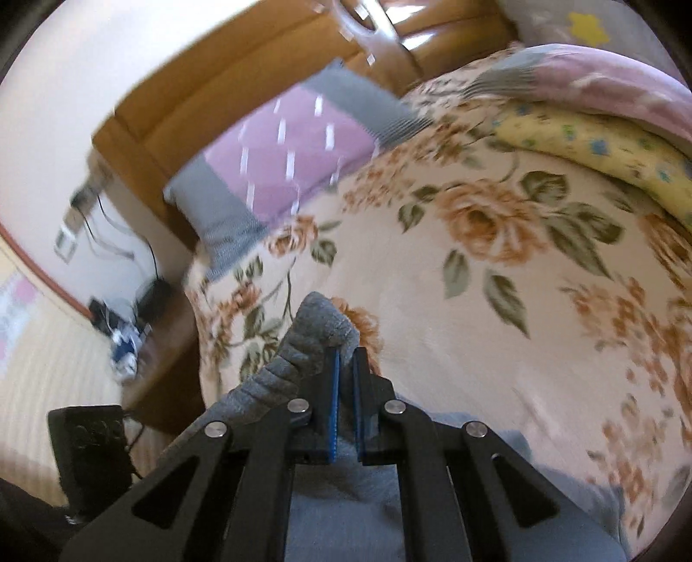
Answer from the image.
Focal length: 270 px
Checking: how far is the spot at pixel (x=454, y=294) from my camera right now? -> 10.8 inches or so.
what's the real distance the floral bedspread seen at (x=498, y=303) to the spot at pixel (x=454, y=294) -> ~2.0 inches
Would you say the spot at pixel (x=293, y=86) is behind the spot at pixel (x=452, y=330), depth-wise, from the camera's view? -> yes
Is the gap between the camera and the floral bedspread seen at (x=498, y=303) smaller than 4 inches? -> no
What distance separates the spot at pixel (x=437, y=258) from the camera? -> 12.3 inches, roughly.
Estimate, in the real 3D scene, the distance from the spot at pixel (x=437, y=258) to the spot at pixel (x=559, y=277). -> It comes to 6.0 inches.
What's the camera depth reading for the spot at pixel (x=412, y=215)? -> About 15.0 inches from the camera.
